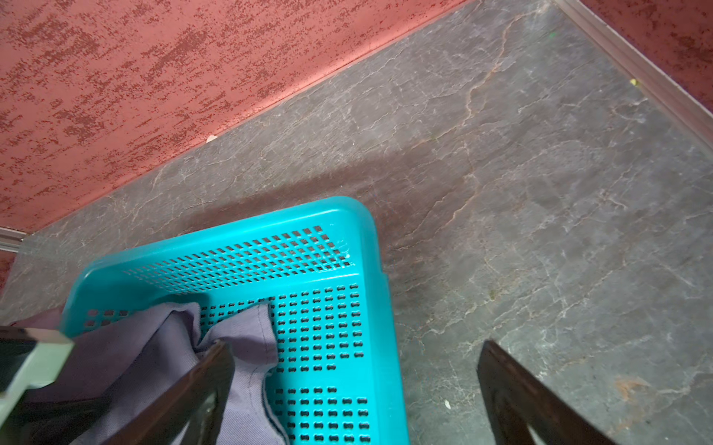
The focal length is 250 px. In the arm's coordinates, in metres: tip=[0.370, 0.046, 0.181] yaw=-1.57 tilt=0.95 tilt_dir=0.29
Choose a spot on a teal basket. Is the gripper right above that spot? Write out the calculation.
Teal basket: at (295, 258)
Going straight down, the gripper lands at: (399, 353)
Gap right in the picture ≈ -0.112 m
Gap up in the picture ≈ 0.080 m
Picture right, in the arm's axes = (cos(yaw), sin(yaw)) = (cos(-1.57), sin(-1.57)) = (0.001, -1.000)
Picture up, in the arm's axes = (-sin(yaw), cos(yaw)) = (1.000, 0.001)
Move = gap right * picture right + gap up * picture up = -0.112 * (0.001, -1.000) + 0.080 * (1.000, 0.001) = (0.080, 0.112) m
Goal = tip + move = (0.370, 0.046) + (0.080, 0.112) = (0.450, 0.158) m
Length of the move = sqrt(0.080^2 + 0.112^2) = 0.138 m
Lined up (within 0.02 m)? 0.138 >= 0.02, so no
